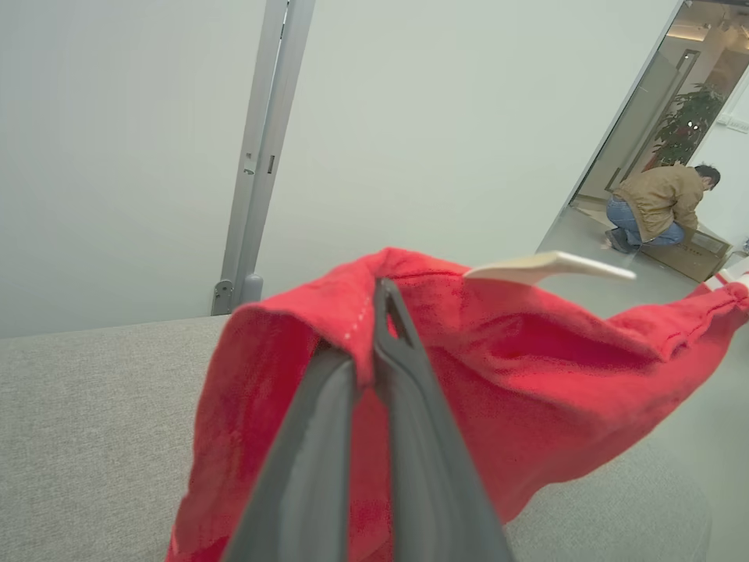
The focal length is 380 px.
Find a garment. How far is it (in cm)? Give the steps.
Location: (659, 192)
Edge pixels: (632, 209), (705, 191)
Apparent span = √((705 - 632)² + (209 - 191)²) = 75 px
True span ≈ 49.0 cm
Distance from the camera = focal length × true span / apparent span = 380 × 49.0 / 75 = 248.3 cm
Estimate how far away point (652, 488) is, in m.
0.470
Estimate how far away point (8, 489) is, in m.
0.243
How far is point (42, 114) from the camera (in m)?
0.396
